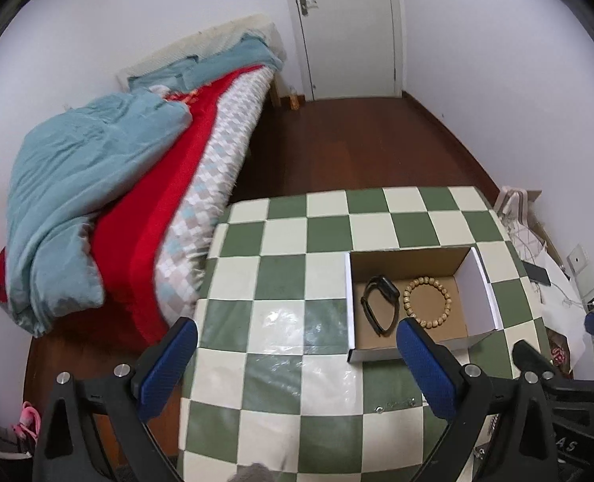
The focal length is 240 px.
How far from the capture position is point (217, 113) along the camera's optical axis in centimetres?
81.2

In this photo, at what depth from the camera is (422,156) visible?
4.142ft

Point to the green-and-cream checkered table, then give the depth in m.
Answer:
[286,279], 0.364 m

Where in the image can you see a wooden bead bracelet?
(427, 302)

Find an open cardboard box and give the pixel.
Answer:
(480,288)

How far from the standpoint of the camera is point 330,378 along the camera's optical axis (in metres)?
0.264

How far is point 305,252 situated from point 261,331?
14.3cm

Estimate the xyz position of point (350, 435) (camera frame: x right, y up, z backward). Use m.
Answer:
(0.063, -0.228, -0.213)

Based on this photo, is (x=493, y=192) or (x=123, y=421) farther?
(x=493, y=192)

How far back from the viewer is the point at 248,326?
12.75 inches

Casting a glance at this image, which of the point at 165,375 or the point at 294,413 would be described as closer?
the point at 165,375

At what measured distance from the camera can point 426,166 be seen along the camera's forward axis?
1.202m

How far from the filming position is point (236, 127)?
774 mm

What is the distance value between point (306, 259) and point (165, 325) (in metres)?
0.296

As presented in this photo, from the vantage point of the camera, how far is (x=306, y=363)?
0.281 meters

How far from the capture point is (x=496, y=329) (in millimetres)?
193

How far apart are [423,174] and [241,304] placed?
1.212 meters

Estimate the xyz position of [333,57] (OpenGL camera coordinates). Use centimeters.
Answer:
(31.6, 161.2, -166.5)

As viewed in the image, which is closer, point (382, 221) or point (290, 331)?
point (290, 331)

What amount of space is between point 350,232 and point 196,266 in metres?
0.285

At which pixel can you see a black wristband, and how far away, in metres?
(380, 303), 0.314 metres
